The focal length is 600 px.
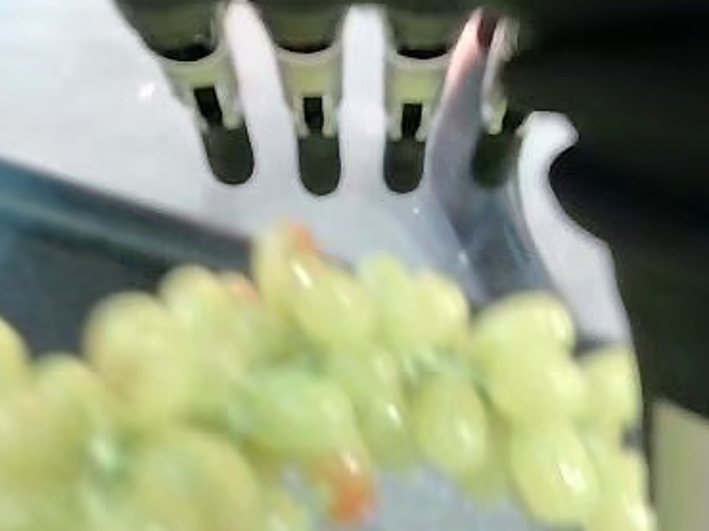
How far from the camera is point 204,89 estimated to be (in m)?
0.145

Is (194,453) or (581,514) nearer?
(194,453)

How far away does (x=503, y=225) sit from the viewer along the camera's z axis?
26.4 centimetres

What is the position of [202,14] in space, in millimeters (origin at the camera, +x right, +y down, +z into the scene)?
(-22, -37, 93)

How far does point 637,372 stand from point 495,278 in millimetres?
181

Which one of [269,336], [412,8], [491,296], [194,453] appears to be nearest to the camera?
[412,8]

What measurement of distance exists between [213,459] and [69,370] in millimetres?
39

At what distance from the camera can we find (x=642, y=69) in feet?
0.160

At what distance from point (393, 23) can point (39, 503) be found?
104 mm

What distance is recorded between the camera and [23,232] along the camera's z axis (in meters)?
0.264

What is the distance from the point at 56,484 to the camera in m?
0.113

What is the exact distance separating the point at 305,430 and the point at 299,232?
0.050 metres

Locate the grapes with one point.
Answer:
(296, 455)

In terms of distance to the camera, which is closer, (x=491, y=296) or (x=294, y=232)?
(x=294, y=232)

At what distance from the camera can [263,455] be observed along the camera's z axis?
11.2cm

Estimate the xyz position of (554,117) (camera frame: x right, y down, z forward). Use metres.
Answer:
(0.020, -0.014, 0.060)

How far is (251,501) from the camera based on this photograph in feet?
0.345

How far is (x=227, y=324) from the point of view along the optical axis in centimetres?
13.5
